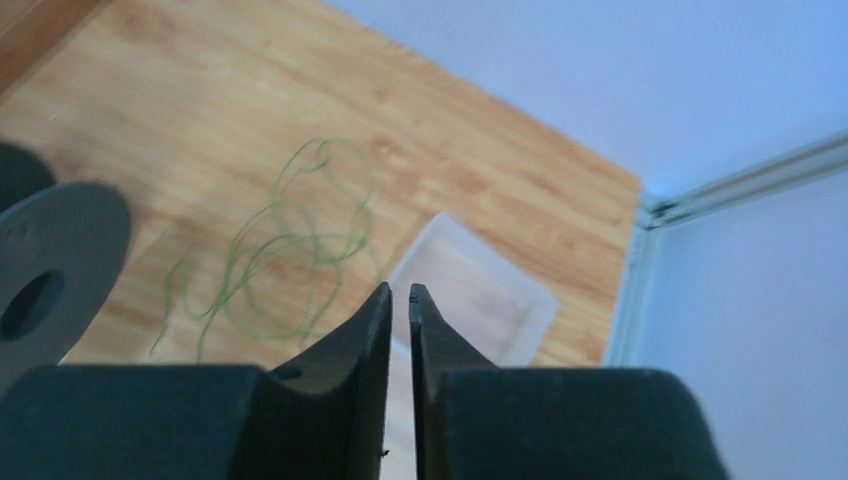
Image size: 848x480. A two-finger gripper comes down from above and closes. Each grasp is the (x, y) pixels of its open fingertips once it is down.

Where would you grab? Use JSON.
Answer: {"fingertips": [[478, 282], [523, 262]]}

